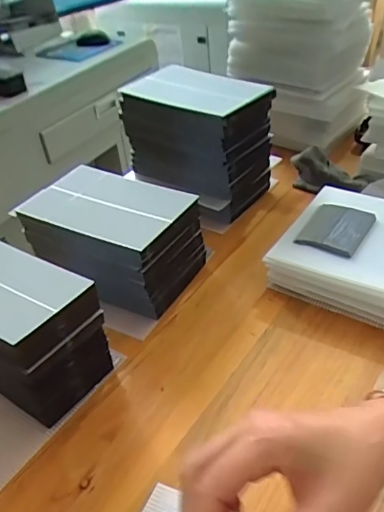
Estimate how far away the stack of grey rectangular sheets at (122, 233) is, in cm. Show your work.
Edge pixels: (16, 212), (205, 262)
True span ≈ 21.2 cm
Span in pixels = √((205 − 16)² + (262 − 212)²) = 196 px
Focal length ≈ 470 px
Distance = focal length × true span / span in pixels = 470 × 21.2 / 196 = 50.8 cm
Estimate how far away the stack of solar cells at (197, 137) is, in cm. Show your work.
Edge pixels: (211, 73), (212, 228)
True span ≈ 20.3 cm
Span in pixels = √((212 − 211)² + (228 − 73)²) = 155 px
Distance = focal length × true span / span in pixels = 470 × 20.3 / 155 = 61.6 cm
